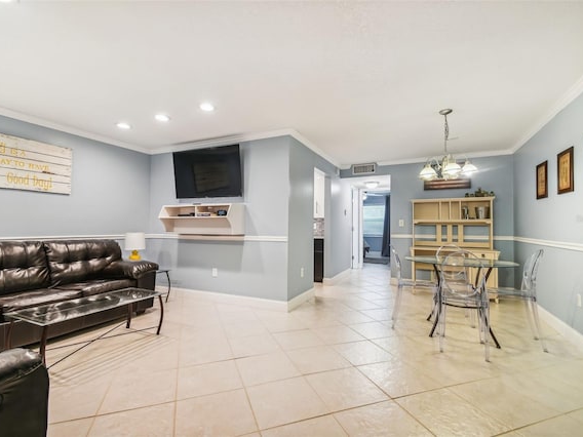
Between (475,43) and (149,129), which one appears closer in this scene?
(475,43)

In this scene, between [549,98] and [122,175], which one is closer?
[549,98]

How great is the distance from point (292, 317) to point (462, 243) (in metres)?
3.36

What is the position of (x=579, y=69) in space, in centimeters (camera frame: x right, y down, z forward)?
(231, -120, 232)

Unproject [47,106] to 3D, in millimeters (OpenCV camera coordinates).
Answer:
(-2649, -1219, 2974)

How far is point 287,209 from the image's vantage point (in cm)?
371

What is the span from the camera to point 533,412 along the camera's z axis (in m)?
1.72

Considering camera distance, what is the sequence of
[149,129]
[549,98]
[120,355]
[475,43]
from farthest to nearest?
1. [149,129]
2. [549,98]
3. [120,355]
4. [475,43]

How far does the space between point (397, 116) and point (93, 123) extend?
375cm

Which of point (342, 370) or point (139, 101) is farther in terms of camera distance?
point (139, 101)

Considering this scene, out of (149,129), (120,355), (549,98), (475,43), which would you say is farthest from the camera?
(149,129)

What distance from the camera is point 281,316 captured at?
3474mm

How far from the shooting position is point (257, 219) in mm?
3892

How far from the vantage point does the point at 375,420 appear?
1620 mm

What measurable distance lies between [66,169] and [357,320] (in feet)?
13.8

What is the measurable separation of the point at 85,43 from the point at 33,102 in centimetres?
156

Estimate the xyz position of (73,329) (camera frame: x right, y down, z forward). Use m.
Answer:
(-2.12, 1.08, 2.66)

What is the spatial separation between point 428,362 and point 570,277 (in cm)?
177

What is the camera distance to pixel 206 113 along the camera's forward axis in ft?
10.4

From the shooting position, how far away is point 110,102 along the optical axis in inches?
114

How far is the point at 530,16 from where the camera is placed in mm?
1728

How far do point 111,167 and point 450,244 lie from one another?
5.52m

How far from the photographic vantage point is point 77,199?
12.4 ft
